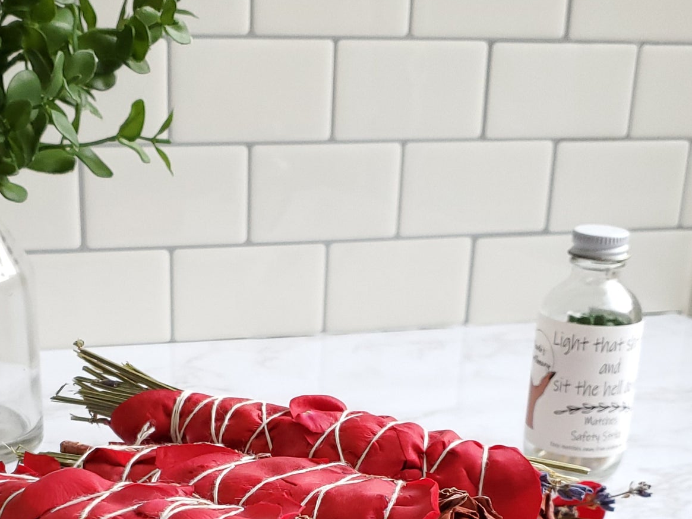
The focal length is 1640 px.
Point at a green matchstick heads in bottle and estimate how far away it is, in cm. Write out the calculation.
Location: (585, 356)
Edge pixels: (574, 461), (602, 227)
Apparent size = √((602 - 574)² + (461 - 227)²) = 236 px
Actual size ≈ 10.0 cm
Distance = focal length × actual size / apparent size = 1640 × 10.0 / 236 = 69.5 cm
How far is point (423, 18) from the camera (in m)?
0.885
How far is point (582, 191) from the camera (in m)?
0.947
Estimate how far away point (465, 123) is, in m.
0.911
